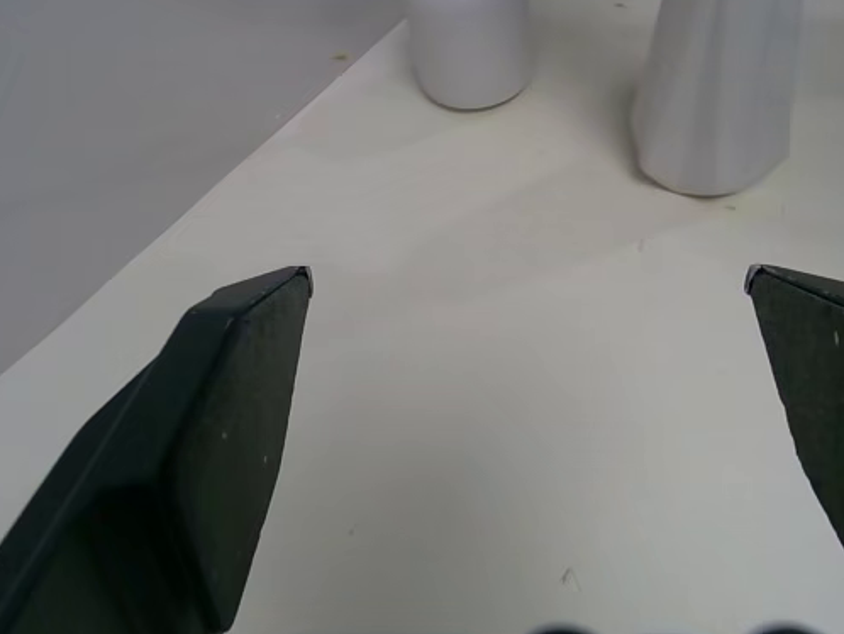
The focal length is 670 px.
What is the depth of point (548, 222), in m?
0.338
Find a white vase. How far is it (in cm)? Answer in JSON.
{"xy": [710, 119], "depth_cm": 29.9}
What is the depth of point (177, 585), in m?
0.063
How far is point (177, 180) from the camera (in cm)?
38.8
